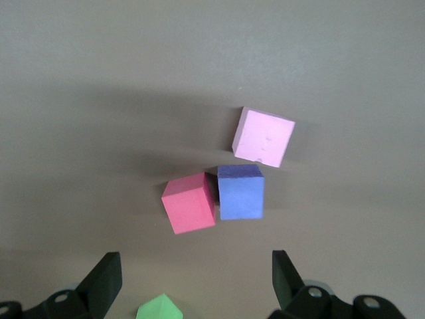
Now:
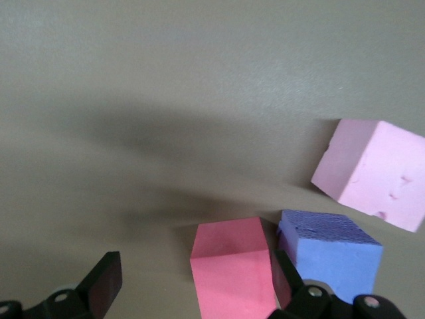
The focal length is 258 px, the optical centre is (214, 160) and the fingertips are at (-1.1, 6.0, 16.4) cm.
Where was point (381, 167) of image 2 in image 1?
[254, 134]
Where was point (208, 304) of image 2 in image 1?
[175, 221]
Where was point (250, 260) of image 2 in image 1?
[195, 193]
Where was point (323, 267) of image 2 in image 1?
[234, 192]
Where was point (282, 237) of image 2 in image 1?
[217, 182]
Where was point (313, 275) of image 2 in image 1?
[229, 198]
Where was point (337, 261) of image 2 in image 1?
[241, 188]
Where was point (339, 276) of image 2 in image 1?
[244, 196]
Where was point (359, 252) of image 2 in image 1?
[252, 182]
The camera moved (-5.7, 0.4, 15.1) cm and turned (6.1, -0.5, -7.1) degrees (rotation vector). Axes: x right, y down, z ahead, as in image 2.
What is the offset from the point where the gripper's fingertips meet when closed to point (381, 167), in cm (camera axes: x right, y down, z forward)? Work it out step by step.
Match in image 1: (254, 134)
Lens distortion: small
With the camera's turn undone = (254, 134) rotated by (-6.1, 0.5, 7.1) degrees = (257, 167)
Shift in x = 257 − 381 = -124 px
Pixels from centre = 257 − 214 = 43 px
Depth = (focal length × move right − pixels from centre × move ahead) / shift = (258 × (-5.7) − 43 × 15.1) / (-124) = (-1470.6 − 649.3) / (-124) = -2119.9 / (-124) = 17.1 cm
Right of the camera = (x − centre x) × depth / focal length = (381 − 214) × 17.1 / 258 = 11.1 cm
Down from the camera = (y − centre y) × depth / focal length = (167 − 160) × 17.1 / 258 = 0.5 cm
From the fingertips = (right, down, depth) − fingertips = (11.1, 0.5, 17.1) − (-1.1, 6.0, 16.4) = (12.2, -5.5, 0.7) cm
Is that point where the fingertips would close? no
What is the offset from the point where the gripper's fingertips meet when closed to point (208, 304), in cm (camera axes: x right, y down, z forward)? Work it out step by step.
Match in image 1: (175, 221)
Lens distortion: small
With the camera's turn undone = (175, 221) rotated by (-6.1, 0.5, 7.1) degrees = (167, 245)
Shift in y = 245 − 304 = -59 px
Pixels from centre = 245 − 160 = 85 px
Depth = (focal length × move down − pixels from centre × move ahead) / shift = (258 × 0.4 − 85 × 15.1) / (-59) = (103.2 − 1283.5) / (-59) = -1180.3 / (-59) = 20.0 cm
Right of the camera = (x − centre x) × depth / focal length = (208 − 214) × 20.0 / 258 = -0.5 cm
Down from the camera = (y − centre y) × depth / focal length = (304 − 160) × 20.0 / 258 = 11.2 cm
From the fingertips = (right, down, depth) − fingertips = (-0.5, 11.2, 20.0) − (-1.1, 6.0, 16.4) = (0.6, 5.2, 3.6) cm
Is that point where the fingertips would close? no
